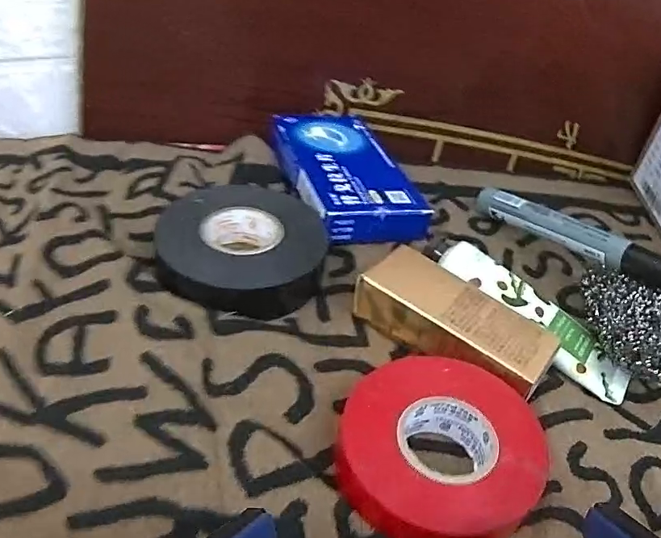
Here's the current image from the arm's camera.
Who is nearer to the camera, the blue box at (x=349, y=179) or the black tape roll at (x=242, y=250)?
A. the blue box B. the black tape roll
B.
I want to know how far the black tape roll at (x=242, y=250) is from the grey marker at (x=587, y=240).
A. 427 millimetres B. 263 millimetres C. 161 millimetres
C.
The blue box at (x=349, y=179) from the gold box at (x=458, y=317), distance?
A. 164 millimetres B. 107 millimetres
B.
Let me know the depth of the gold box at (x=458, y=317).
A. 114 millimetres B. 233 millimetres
B.
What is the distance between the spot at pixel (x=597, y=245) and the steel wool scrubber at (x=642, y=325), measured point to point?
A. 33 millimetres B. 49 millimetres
B.
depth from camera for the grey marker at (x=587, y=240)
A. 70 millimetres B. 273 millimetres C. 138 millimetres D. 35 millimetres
B.
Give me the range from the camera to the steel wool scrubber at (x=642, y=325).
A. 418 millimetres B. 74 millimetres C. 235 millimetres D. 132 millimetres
C.
